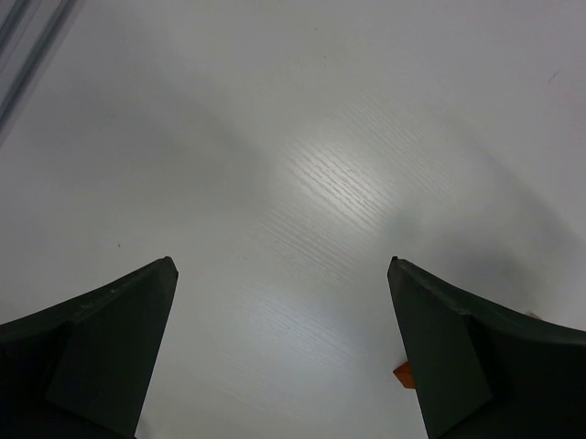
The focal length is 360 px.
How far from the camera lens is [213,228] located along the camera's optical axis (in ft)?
1.010

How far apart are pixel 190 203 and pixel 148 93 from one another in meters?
0.090

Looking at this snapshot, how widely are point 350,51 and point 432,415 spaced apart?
26.6 cm

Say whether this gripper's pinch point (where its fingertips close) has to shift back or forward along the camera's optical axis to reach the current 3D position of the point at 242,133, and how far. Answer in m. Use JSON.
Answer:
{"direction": "forward", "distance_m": 0.141}

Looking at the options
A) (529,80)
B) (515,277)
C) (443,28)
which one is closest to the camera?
(443,28)

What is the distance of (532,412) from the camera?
63 mm

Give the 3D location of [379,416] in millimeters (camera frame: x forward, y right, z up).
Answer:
(395, 92, -219)

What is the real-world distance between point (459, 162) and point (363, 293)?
15.2 centimetres

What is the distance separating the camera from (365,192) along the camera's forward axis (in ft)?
1.055

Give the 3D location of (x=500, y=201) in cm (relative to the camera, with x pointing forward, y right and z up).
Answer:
(34.7, 19.9, 1.8)

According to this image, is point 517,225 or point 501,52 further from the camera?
point 517,225

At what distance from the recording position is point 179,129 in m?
0.282

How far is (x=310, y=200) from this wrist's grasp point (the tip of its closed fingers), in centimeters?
17.1

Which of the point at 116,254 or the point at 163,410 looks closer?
the point at 116,254

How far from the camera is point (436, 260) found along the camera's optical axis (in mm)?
353

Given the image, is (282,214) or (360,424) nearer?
(282,214)

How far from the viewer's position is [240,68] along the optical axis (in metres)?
0.277

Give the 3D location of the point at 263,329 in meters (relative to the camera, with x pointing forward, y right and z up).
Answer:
(0.342, -0.032, -0.105)

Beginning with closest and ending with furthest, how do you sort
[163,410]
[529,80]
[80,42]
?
[80,42]
[529,80]
[163,410]

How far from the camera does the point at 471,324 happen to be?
3.13 inches

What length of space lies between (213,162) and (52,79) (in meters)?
0.128

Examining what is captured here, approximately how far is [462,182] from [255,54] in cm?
21.7

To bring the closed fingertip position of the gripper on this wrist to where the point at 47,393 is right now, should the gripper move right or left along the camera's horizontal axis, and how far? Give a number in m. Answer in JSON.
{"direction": "left", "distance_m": 0.044}

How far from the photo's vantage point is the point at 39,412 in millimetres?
71

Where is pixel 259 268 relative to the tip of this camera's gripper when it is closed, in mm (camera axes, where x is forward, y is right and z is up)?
(176, -27, -25)

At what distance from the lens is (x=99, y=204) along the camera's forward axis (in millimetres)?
287
